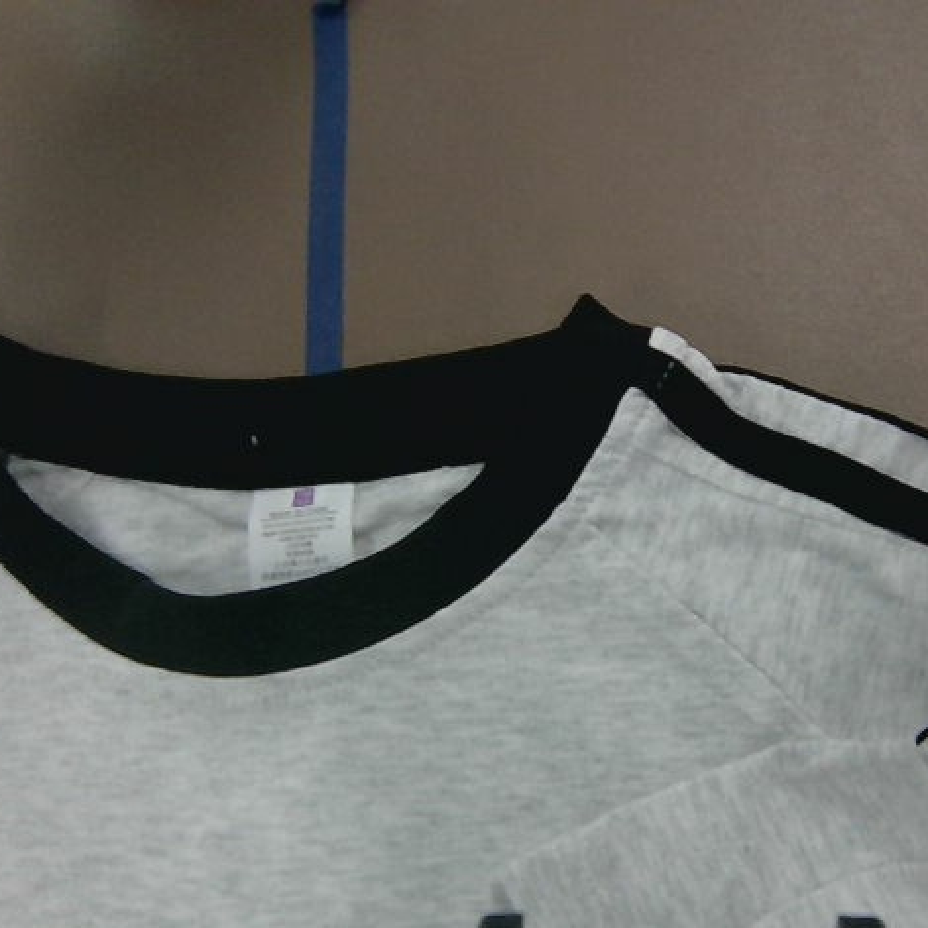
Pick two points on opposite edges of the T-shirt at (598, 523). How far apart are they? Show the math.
Real size: about 11.8 cm
Edge pixels: (598, 307), (598, 820)
Size in the image = 820 - 307 = 513 px
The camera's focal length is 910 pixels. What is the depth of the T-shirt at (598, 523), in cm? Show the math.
Distance from the camera = focal length * real size / size in the image = 910 * 11.8 / 513 = 20.9 cm
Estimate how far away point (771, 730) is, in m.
0.198
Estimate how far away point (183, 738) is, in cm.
21.4
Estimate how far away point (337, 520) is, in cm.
22.2
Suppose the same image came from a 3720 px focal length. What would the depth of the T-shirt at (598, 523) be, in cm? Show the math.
Distance from the camera = focal length * real size / size in the image = 3720 * 11.8 / 513 = 85.6 cm
